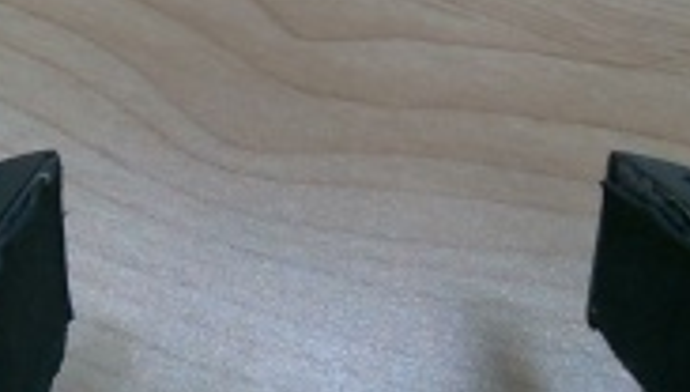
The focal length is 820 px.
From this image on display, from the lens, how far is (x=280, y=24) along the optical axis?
0.146 meters

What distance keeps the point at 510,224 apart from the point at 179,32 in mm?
66

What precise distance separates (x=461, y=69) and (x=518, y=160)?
0.76 inches

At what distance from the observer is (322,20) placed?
0.147 meters

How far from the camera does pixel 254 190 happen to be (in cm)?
13.1

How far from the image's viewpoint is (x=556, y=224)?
0.135m

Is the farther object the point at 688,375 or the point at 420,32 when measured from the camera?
the point at 420,32

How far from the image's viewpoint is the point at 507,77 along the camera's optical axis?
146mm

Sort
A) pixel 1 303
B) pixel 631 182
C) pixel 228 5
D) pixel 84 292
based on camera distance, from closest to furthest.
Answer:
pixel 1 303 → pixel 631 182 → pixel 84 292 → pixel 228 5

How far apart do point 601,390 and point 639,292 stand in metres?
0.037

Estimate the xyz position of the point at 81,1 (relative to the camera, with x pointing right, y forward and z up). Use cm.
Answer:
(-4.8, 14.4, 3.5)

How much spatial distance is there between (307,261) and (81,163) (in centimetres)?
4.0

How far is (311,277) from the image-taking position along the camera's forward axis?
12.6 centimetres

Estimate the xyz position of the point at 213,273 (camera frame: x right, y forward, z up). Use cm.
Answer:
(-2.0, 12.4, -1.2)

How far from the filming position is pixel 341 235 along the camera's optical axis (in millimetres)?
129

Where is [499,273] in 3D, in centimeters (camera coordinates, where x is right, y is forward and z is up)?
(2.3, 13.0, -1.2)

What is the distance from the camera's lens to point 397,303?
0.126 m

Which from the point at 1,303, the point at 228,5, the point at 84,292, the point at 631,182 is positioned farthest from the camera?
the point at 228,5

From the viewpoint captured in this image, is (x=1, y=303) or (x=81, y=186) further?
(x=81, y=186)

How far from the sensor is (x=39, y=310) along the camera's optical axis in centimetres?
8.4

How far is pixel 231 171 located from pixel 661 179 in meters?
0.066

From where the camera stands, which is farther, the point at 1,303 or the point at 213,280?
the point at 213,280
